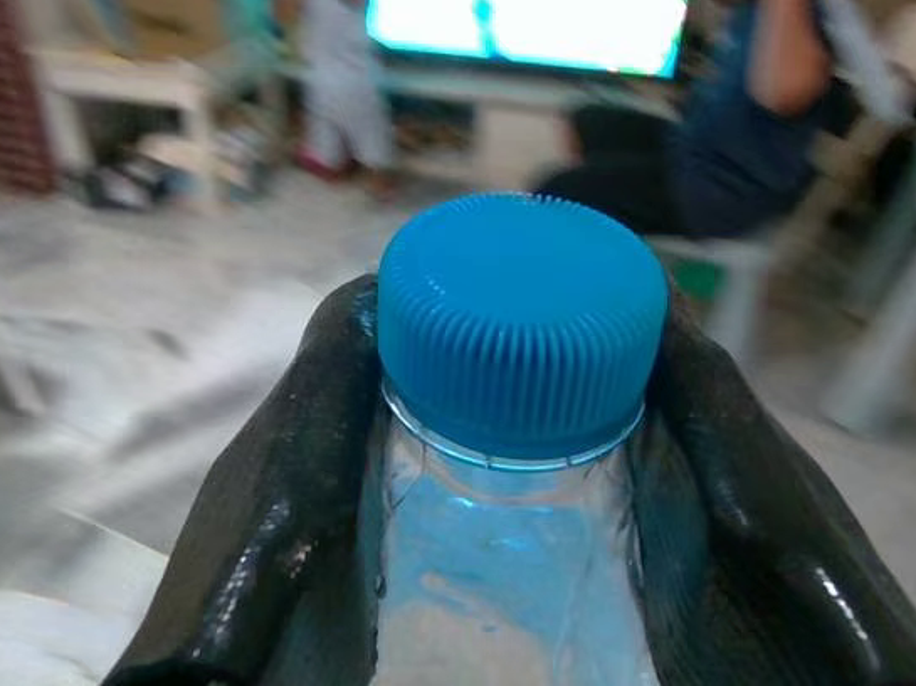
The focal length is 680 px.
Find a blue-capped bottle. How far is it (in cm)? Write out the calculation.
Position in the image: (521, 303)
Endpoints: (389, 439), (626, 441)
Size in pixels = √((626 − 389)² + (441 − 439)²) = 237 px
Real size ≈ 2.5 cm
Depth = focal length × real size ÷ size in pixels = 680 × 2.5 ÷ 237 = 7.2 cm
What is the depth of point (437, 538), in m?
0.077
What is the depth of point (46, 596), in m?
0.925
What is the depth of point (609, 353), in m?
0.064
